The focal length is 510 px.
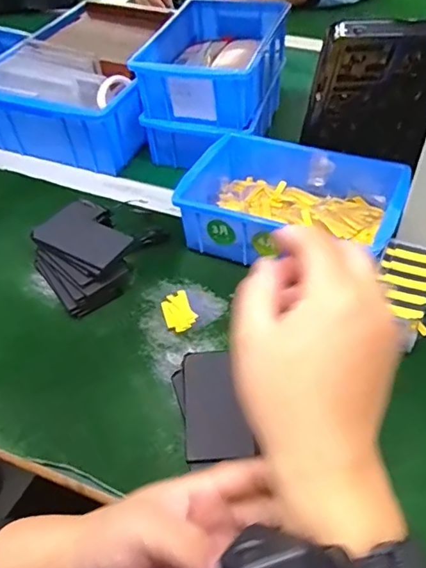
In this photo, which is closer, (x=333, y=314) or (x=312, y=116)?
(x=333, y=314)

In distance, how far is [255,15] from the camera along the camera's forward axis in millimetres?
654

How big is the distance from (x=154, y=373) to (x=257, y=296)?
20.0 centimetres

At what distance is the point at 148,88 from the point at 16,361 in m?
0.316

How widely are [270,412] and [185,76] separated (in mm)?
422

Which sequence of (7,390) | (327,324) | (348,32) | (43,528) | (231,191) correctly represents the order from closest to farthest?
(327,324), (43,528), (348,32), (7,390), (231,191)

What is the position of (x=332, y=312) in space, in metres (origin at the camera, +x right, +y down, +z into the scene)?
(0.050, 0.012, 0.209)

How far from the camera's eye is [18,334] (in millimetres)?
453

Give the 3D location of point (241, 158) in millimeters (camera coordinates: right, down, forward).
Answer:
(31, -133, 553)

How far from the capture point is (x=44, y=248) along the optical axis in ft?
1.559

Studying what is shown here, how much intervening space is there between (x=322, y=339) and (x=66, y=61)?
57.7 cm

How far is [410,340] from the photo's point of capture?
398 mm

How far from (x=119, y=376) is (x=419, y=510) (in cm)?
24.5

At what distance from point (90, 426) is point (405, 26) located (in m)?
0.374

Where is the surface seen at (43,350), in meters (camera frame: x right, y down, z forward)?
(-0.146, 0.058, 0.439)

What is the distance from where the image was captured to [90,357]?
431mm

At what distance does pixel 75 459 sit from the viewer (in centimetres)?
37.1

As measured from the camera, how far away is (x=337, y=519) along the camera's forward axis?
7.67 inches

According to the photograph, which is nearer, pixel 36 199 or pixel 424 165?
pixel 424 165

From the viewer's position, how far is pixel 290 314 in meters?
0.224

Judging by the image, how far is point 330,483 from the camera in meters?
0.200

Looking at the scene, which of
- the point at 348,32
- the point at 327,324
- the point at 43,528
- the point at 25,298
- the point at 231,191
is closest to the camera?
the point at 327,324

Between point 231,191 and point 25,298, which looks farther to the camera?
point 231,191
